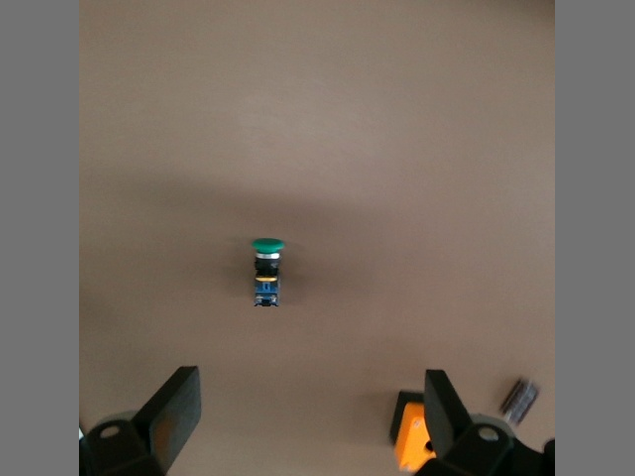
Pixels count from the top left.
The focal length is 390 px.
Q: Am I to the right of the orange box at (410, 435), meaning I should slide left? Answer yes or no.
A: No
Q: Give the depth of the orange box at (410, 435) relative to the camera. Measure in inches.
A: The camera is 19.6 in from the orange box at (410, 435).
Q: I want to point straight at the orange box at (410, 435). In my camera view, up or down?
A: Down, in its own frame.
